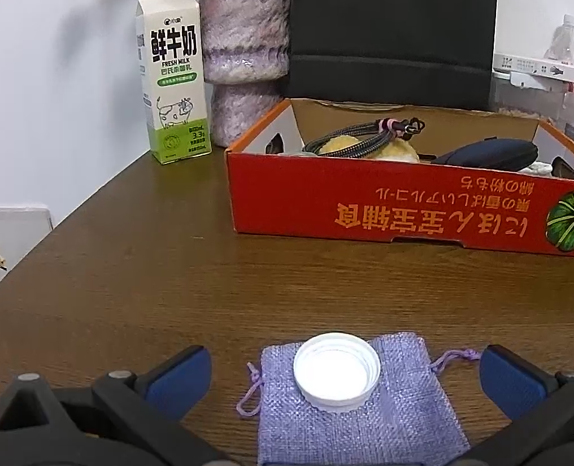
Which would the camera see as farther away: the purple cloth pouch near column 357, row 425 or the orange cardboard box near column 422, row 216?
The orange cardboard box
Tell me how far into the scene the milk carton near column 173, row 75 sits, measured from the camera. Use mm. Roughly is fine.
488 mm
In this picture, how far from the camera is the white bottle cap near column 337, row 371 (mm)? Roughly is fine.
188 mm
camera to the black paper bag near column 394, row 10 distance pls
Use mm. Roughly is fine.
450 mm
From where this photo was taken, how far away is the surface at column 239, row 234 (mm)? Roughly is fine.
359 mm
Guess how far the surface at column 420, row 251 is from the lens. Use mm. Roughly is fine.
320 mm
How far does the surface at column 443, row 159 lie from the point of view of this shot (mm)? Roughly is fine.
401 mm
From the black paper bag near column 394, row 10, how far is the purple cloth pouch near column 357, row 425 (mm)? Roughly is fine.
461 mm
